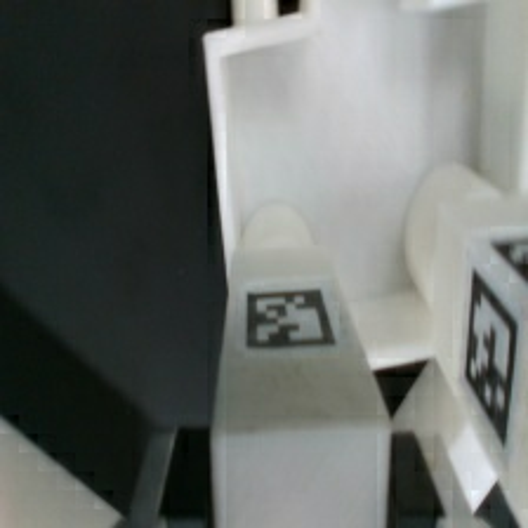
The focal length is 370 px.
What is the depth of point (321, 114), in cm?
14.3
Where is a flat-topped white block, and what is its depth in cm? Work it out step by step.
Pixel: (300, 430)
Opposite edges: (218, 388), (375, 388)
Size in the image = 375 - 218 = 157 px
Real size ~ 2.9 cm
Depth = focal length * real size / size in the image = 370 * 2.9 / 157 = 6.8 cm
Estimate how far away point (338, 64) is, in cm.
13.9
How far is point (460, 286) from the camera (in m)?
0.113
